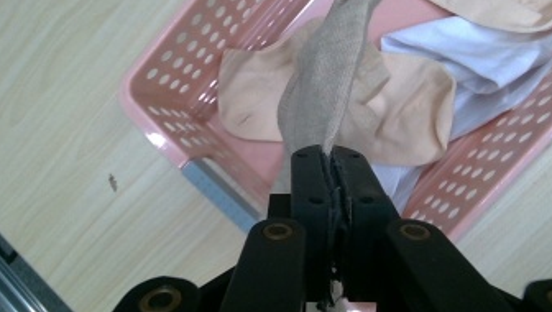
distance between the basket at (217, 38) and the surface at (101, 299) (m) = 0.25
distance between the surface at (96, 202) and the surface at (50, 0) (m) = 0.18
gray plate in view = False.
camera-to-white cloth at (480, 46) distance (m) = 0.25
